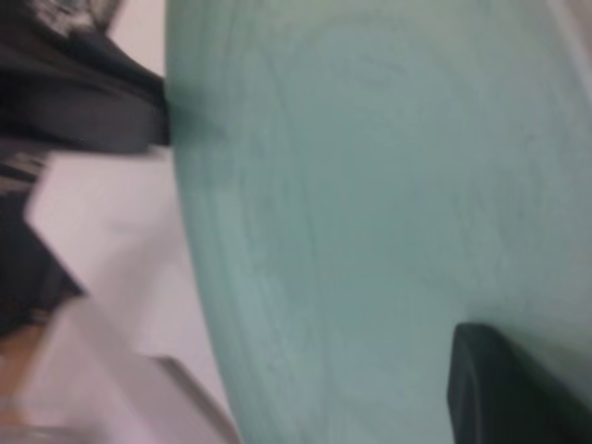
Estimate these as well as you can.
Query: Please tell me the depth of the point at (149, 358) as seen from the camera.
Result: 52.0 cm
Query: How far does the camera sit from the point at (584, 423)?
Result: 10.9 cm
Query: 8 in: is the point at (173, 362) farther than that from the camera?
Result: yep
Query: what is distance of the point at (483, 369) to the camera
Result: 10.3 cm
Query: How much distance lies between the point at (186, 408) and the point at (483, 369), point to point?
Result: 39.7 cm
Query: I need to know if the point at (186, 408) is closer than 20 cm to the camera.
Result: nope
